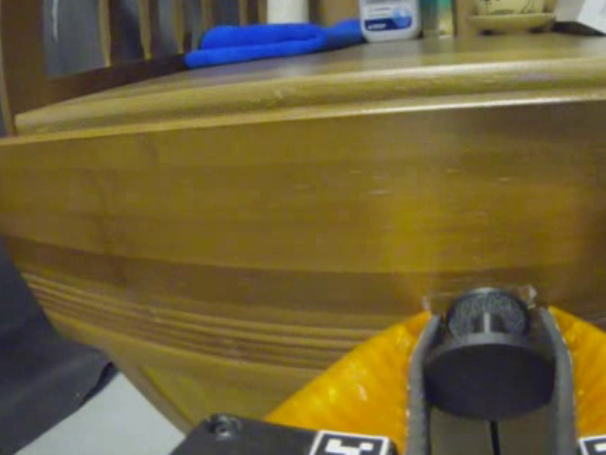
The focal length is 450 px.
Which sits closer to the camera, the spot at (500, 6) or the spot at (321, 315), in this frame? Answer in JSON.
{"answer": "spot at (321, 315)"}
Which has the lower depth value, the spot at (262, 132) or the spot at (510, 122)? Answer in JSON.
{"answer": "spot at (510, 122)"}
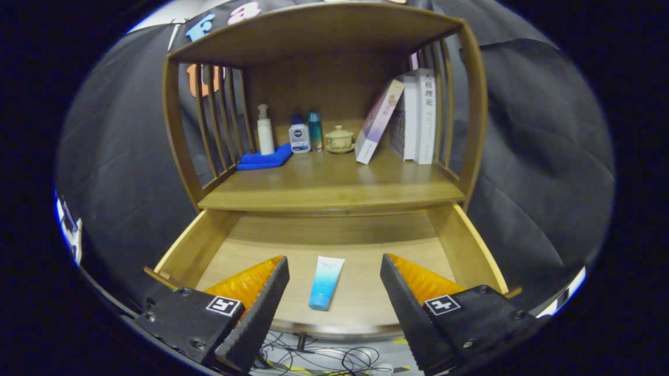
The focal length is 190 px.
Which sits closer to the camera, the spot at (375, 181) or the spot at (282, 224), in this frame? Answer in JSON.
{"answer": "spot at (375, 181)"}
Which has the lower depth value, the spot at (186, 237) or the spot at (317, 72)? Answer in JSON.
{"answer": "spot at (186, 237)"}
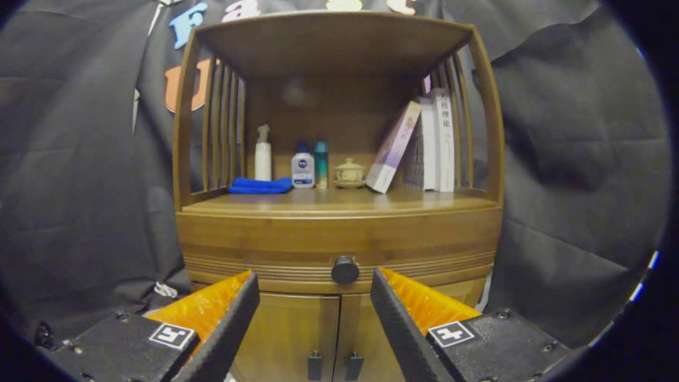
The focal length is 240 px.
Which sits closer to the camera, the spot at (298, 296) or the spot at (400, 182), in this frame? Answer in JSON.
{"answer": "spot at (298, 296)"}
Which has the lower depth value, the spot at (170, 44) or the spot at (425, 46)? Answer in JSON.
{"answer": "spot at (425, 46)"}
